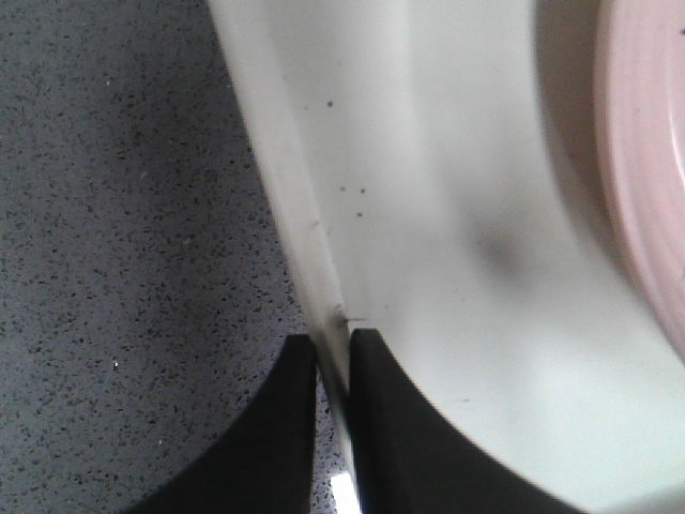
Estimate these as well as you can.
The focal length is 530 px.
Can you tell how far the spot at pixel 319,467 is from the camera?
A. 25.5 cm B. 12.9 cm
A. 25.5 cm

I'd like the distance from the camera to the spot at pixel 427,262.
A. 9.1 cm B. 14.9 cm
B. 14.9 cm

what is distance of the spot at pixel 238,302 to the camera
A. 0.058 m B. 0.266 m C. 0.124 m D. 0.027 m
B. 0.266 m

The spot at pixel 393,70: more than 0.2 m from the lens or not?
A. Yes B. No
B. No

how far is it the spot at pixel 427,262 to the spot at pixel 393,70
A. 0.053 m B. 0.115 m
A. 0.053 m

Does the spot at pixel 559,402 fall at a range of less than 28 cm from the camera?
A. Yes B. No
A. Yes

